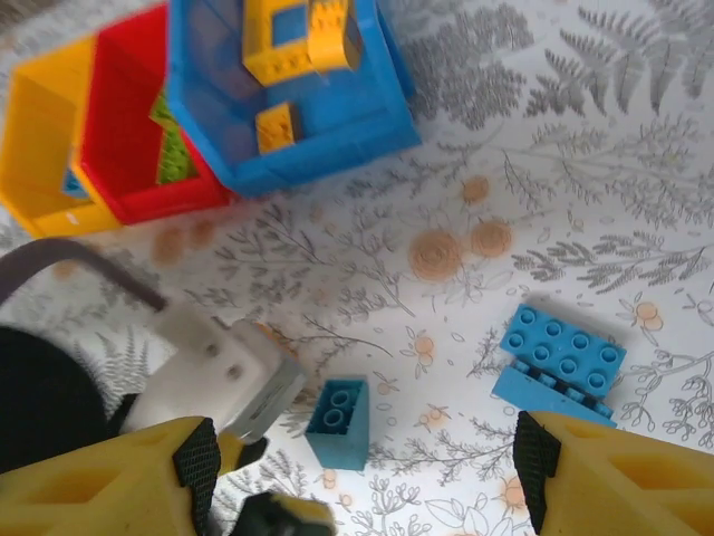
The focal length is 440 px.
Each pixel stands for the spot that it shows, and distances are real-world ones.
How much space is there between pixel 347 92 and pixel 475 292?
0.204 meters

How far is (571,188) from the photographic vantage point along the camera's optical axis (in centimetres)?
29.2

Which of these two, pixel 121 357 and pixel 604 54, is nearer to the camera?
pixel 604 54

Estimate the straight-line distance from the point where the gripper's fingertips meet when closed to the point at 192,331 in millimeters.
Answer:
128

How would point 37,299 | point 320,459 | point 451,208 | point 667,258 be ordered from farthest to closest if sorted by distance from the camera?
point 37,299
point 451,208
point 320,459
point 667,258

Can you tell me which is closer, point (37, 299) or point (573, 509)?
point (573, 509)

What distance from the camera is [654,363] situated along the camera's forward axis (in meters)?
0.254

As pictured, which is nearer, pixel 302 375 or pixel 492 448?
pixel 302 375

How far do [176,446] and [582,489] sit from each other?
6.7cm

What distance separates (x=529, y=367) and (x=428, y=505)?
0.114 m

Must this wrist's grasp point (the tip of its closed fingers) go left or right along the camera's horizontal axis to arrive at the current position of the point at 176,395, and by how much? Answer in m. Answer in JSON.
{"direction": "left", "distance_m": 0.081}

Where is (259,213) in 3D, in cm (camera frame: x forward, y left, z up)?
(38.6, 8.9, 4.8)

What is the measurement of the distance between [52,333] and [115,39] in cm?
30.3

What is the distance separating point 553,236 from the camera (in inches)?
11.41

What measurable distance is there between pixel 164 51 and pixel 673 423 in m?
0.508

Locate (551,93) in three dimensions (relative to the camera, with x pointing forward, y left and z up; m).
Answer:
(0.311, -0.138, 0.125)

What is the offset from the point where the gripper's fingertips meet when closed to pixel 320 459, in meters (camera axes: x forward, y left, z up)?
(0.203, 0.028, -0.095)

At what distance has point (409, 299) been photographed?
0.318 metres

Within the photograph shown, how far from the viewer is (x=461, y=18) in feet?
1.152

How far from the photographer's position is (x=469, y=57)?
1.119 feet

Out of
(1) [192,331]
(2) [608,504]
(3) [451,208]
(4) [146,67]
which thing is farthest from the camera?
(4) [146,67]

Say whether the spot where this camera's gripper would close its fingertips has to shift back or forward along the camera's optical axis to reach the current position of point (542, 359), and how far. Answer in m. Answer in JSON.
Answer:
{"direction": "forward", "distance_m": 0.166}

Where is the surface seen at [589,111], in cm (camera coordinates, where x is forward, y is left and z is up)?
(29.8, -15.9, 10.8)

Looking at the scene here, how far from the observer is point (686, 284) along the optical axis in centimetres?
25.6

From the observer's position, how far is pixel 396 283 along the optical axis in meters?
0.324

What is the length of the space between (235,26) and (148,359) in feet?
1.018

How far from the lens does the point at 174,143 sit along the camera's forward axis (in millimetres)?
411
